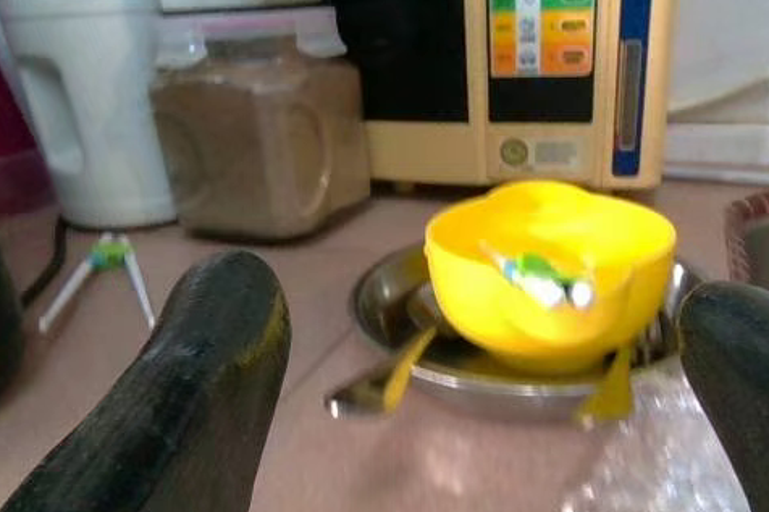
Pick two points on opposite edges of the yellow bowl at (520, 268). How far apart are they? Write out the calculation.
Physical span ~ 9.9 cm
Edge pixels: (426, 241), (657, 309)
Span in the image = sqrt((657 - 426)**2 + (309 - 241)**2) = 241 px
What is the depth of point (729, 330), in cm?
9.1
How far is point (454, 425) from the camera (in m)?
0.254
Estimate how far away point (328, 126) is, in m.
0.430
